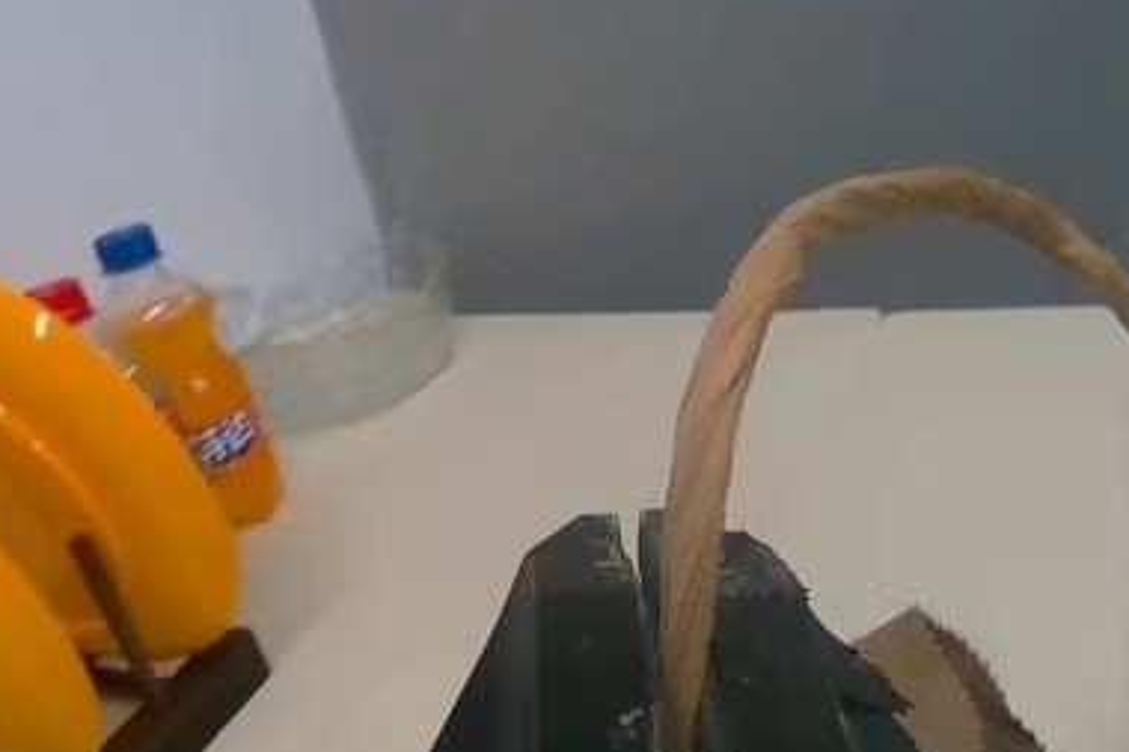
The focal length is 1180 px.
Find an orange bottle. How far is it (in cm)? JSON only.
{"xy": [155, 319], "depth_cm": 51.6}
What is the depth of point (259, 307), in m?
0.74
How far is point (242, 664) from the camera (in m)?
0.45
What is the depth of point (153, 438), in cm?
36.6
